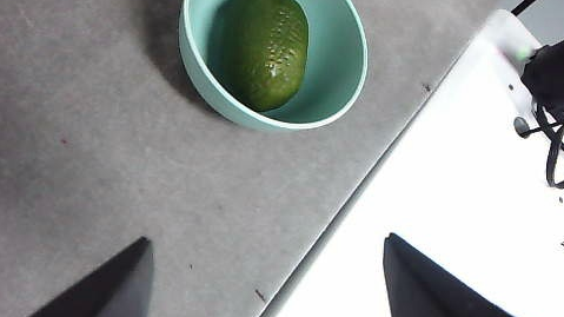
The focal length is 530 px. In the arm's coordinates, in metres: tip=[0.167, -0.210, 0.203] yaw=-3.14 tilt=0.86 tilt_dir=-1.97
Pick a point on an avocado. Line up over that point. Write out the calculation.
Avocado: at (265, 47)
Spot straight below the gripper: (124, 313)
Gap right in the picture ~ 0.056 m
Gap up in the picture ~ 0.145 m
Picture right, in the arm's axes = (cos(yaw), sin(yaw)) = (cos(-3.14), sin(-3.14)) = (-1.000, -0.002)
Picture up, in the arm's axes = (-sin(yaw), cos(yaw)) = (0.002, -1.000)
Move = gap right * picture right + gap up * picture up = 0.056 * (-1.000, -0.002) + 0.145 * (0.002, -1.000) = (-0.056, -0.145) m
Target = tip + move = (0.167, -0.210) + (-0.056, -0.145) = (0.111, -0.355) m
Distance to move = sqrt((-0.056)**2 + (-0.145)**2) = 0.155 m
Lined up already (within 0.02 m)? 0.155 >= 0.02, so no
